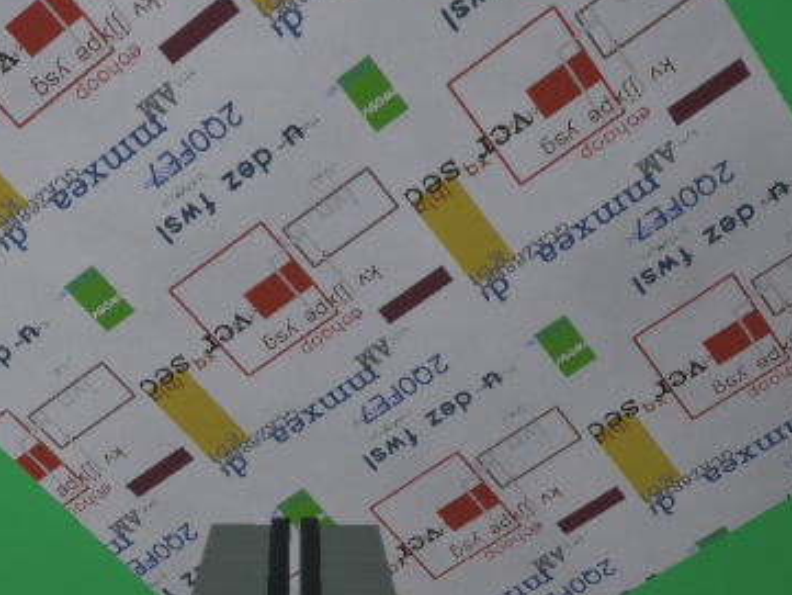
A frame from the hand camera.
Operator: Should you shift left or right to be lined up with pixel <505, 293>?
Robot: The answer is right.
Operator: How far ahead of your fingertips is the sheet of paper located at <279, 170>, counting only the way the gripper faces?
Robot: 5.0 in forward.
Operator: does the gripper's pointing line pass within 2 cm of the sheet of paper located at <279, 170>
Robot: Yes
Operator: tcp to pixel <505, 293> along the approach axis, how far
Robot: Approximately 5.0 in.
